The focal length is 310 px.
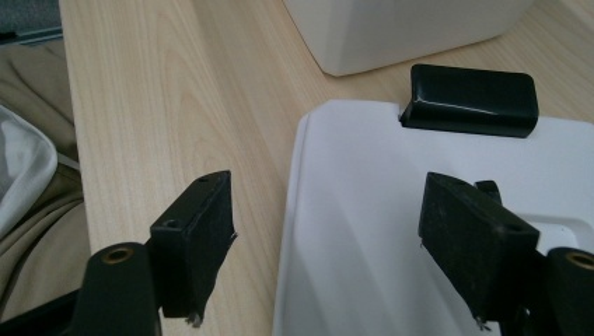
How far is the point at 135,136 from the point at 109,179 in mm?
31

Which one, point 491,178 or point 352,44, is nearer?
point 491,178

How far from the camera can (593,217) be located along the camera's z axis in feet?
0.48

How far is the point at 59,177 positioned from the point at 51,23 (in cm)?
111.5

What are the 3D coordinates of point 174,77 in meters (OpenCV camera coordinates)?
(-0.086, -0.063, 0.213)

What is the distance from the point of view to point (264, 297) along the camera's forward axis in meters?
0.15

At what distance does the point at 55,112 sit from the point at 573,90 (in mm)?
447

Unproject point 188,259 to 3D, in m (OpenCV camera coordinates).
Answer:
(-0.024, 0.021, 0.068)

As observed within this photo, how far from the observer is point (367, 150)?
161 mm

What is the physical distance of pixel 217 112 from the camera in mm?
202

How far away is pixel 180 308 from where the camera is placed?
72mm

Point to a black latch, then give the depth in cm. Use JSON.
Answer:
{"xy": [471, 98], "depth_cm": 15.9}

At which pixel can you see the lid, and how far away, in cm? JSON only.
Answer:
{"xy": [378, 210], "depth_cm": 14.7}

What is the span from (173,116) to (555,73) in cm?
27.9

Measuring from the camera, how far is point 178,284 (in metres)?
0.07

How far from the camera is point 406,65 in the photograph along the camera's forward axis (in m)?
0.23

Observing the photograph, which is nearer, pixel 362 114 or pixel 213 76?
pixel 362 114

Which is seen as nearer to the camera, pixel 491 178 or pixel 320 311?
pixel 320 311

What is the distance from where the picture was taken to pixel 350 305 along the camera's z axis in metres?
0.13
